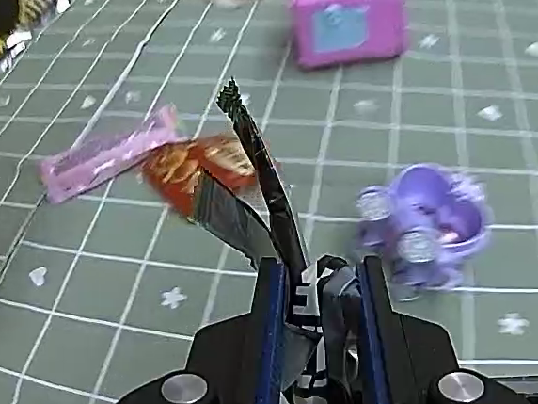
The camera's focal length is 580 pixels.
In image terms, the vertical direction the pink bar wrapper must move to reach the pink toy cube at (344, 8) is up.
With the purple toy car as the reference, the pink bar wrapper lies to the left in the picture.
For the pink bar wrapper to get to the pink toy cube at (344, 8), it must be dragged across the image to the right.
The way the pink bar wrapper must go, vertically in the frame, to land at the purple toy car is down.
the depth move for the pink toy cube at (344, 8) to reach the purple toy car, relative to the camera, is closer
